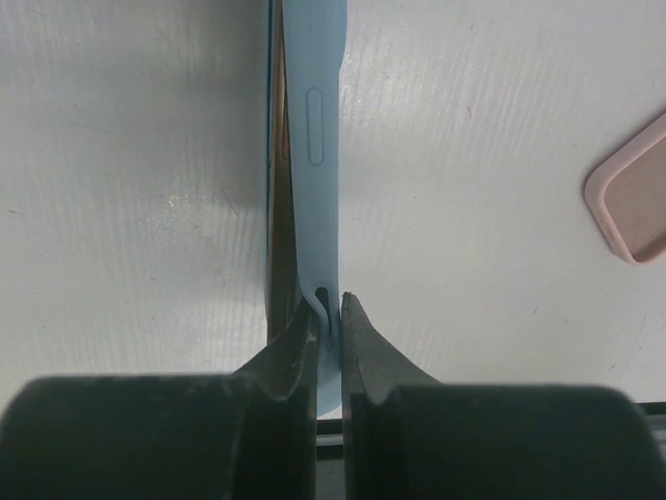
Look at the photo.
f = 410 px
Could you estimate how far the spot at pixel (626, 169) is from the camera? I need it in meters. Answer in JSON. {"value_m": 0.215}
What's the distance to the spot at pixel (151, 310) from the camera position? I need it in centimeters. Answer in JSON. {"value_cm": 20.2}
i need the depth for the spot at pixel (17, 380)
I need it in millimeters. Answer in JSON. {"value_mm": 204}
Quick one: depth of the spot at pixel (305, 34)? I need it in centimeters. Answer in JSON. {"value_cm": 10.4}
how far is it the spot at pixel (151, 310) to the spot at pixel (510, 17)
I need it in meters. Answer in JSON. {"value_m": 0.213}
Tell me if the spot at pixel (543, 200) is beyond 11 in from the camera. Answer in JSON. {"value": false}
